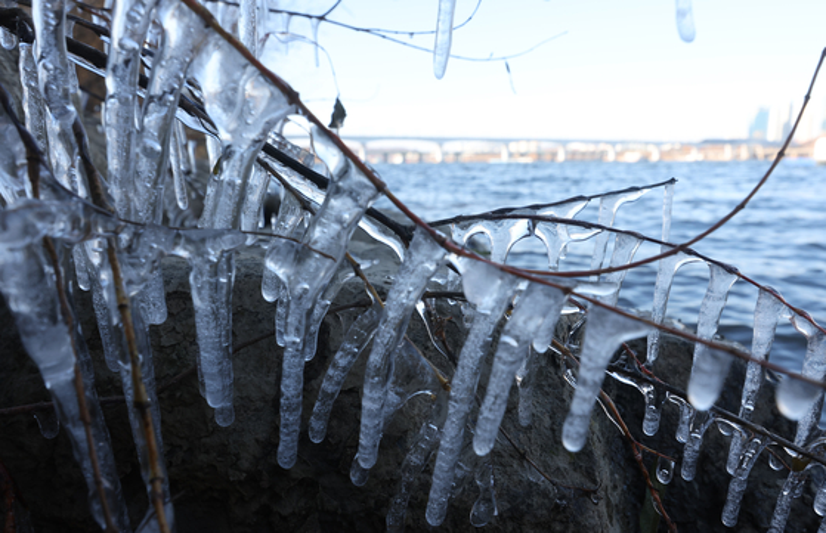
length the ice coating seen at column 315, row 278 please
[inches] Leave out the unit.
9.4

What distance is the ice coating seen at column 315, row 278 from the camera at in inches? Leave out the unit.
19.7

